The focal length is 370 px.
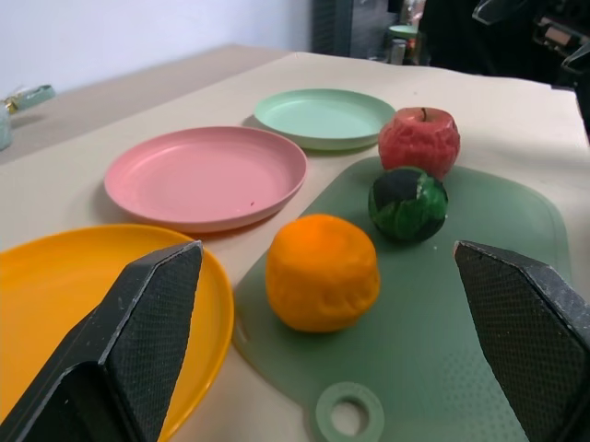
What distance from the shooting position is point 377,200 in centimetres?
27.6

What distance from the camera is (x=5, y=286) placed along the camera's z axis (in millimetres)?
241

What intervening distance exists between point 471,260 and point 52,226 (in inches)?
12.90

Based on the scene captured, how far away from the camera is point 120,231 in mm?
280

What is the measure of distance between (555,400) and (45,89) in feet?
1.996

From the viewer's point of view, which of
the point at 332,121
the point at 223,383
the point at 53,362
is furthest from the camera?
the point at 332,121

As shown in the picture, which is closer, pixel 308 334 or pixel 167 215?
pixel 308 334

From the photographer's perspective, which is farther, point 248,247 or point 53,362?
point 248,247

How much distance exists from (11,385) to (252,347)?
12.8 cm

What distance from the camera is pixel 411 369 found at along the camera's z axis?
0.198 m

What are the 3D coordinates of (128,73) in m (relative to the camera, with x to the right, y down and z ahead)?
(-0.324, -0.291, 0.697)

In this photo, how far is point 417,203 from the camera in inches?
10.38

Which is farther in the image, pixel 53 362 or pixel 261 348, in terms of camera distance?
pixel 261 348

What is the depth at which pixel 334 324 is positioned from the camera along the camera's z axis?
7.97 inches

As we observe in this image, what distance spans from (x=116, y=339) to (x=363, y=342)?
0.573 feet

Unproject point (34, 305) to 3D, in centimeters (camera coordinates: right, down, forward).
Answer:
(-17.2, 5.5, 23.5)

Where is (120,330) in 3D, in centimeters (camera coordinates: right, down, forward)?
(-3.0, 1.8, 6.1)

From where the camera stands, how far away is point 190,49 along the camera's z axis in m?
0.810

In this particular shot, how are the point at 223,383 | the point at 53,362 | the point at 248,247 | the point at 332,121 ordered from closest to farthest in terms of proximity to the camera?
1. the point at 53,362
2. the point at 223,383
3. the point at 248,247
4. the point at 332,121

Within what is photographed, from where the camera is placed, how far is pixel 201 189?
355 mm

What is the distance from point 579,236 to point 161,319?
346 mm

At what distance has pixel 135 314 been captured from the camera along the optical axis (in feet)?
0.212

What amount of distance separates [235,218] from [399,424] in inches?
7.17
